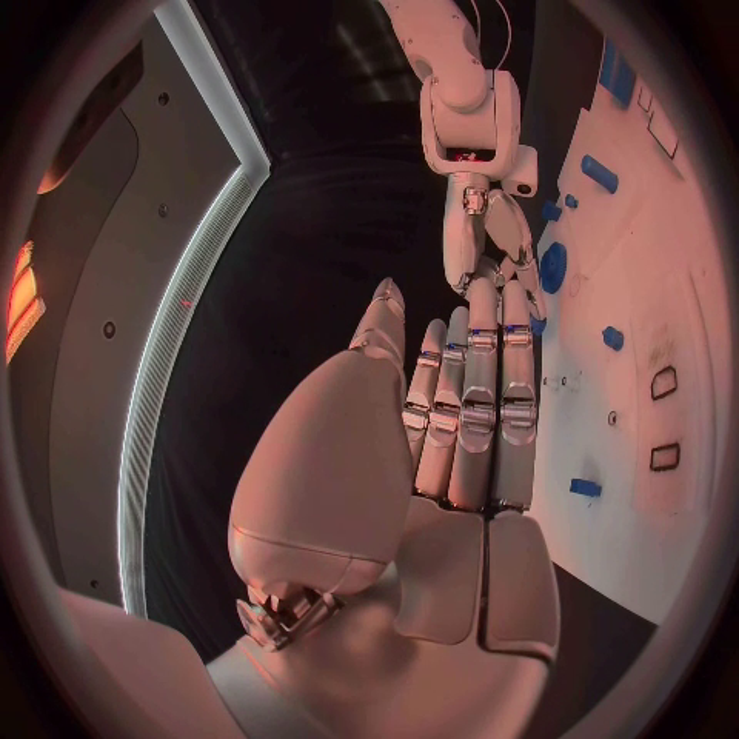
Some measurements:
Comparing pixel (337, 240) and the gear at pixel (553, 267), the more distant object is pixel (337, 240).
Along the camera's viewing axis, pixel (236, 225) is 0.998 meters out.
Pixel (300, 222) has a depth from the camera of 0.860 meters.
